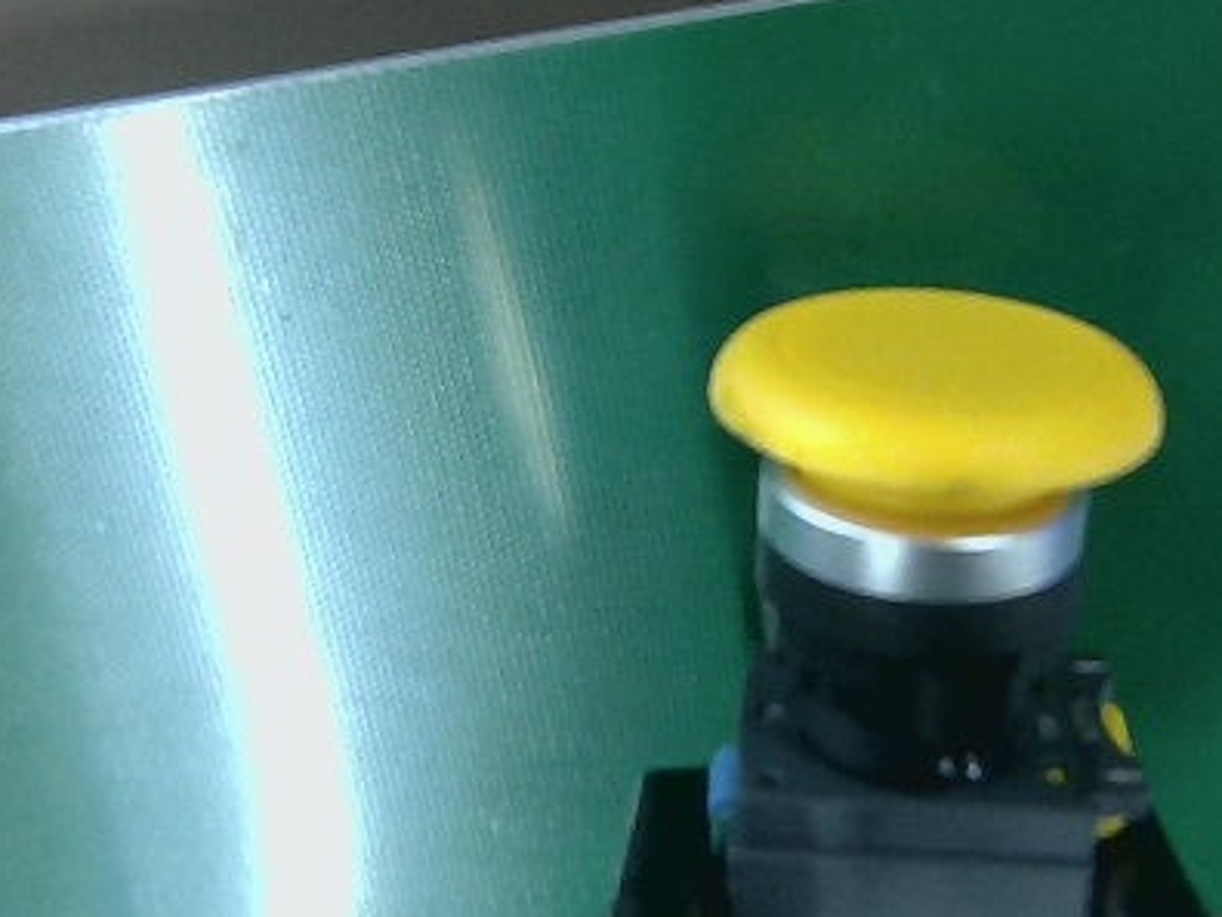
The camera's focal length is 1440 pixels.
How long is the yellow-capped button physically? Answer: 42 mm.
